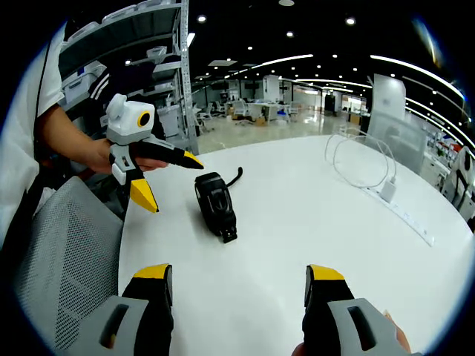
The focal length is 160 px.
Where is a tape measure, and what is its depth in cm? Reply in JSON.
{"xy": [217, 204], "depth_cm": 22.8}
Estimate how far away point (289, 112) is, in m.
4.24
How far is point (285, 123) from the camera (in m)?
4.04
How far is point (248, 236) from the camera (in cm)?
24.5
